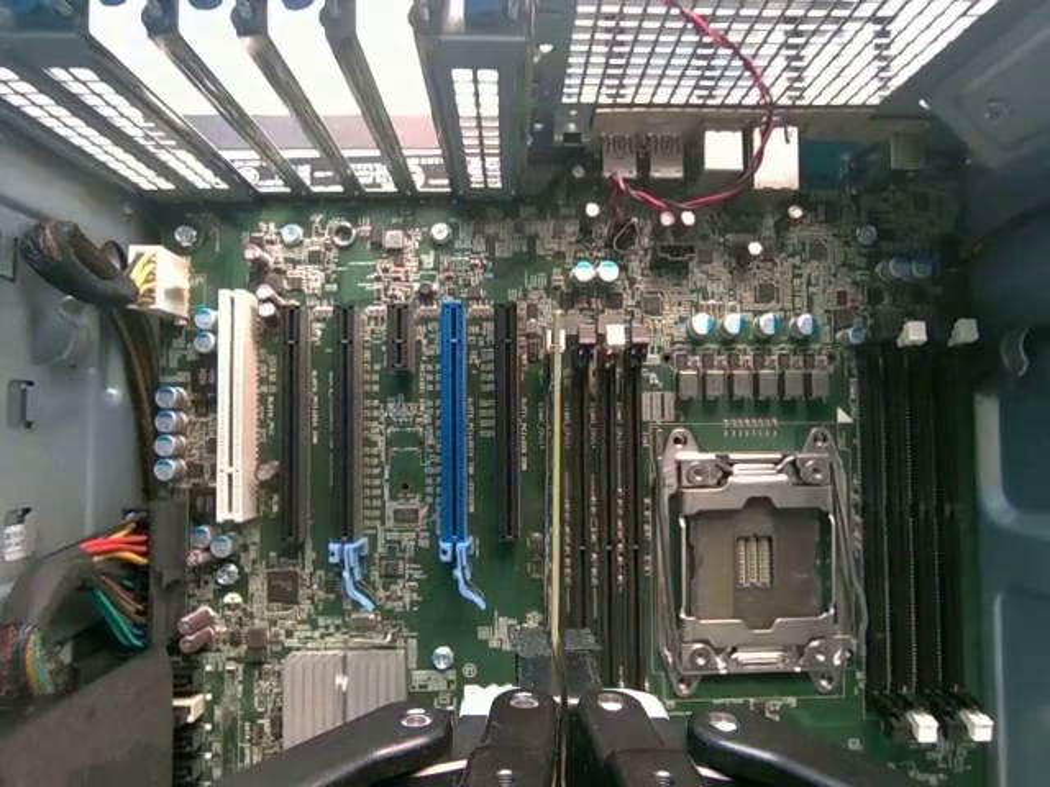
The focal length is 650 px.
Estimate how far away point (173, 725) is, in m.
0.22
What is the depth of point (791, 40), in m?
0.18
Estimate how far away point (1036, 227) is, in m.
0.23
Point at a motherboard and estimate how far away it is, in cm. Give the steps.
Position in the image: (468, 427)
Edge pixels: (170, 491), (919, 479)
Span in pixels = √((919 - 170)² + (491 - 479)²) = 749 px
Actual span ≈ 29.3 cm
Depth = focal length · actual span / span in pixels = 650 · 29.3 / 749 = 25.4 cm
